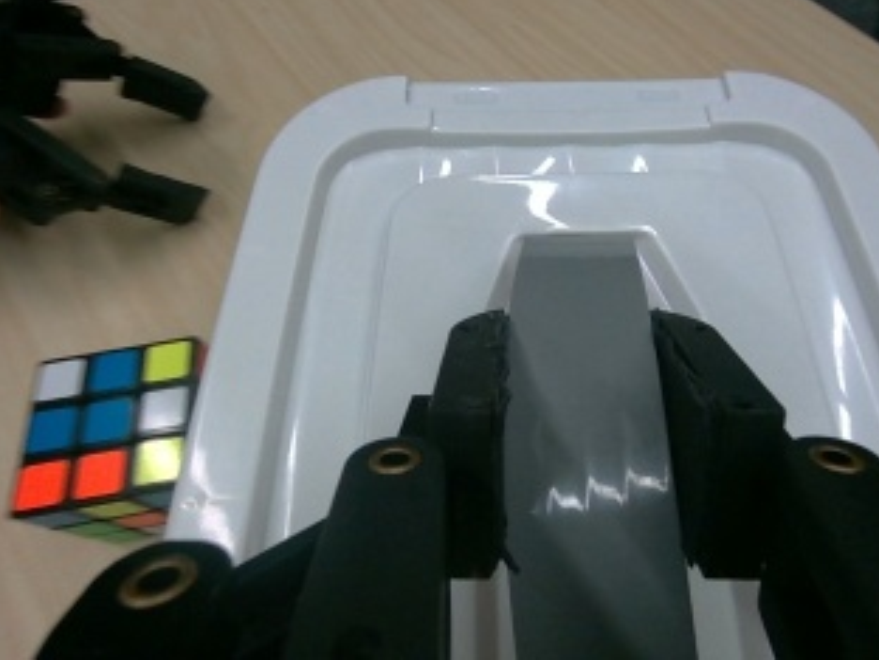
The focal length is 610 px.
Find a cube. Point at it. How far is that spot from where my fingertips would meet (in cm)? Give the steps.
Where the fingertips would meet: at (571, 357), depth: about 11.2 cm
Cube: at (114, 396), depth: about 21.1 cm
Ahead = object depth - fingertip depth = 21.1 - 11.2 = 9.9 cm
Right of the fingertips: about -15.1 cm
Down from the fingertips: about 2.0 cm
Total distance = sqrt(ahead^2 + right^2 + down^2) = sqrt(9.9^2 + (-15.1)^2 + 2.0^2) = 18.2 cm
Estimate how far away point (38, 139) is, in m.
0.259
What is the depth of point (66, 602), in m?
0.231
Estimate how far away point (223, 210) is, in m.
0.321
